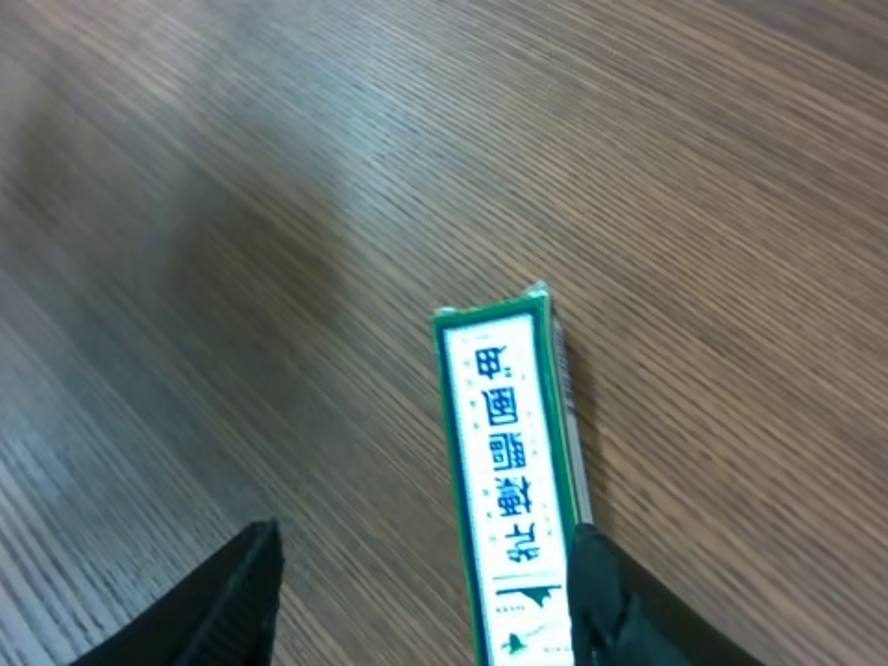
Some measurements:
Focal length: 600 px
Operator: What is the current distance between the fingertips and the teal packet in inches? Reply in plain English.
Robot: I'd put it at 2.3 inches.
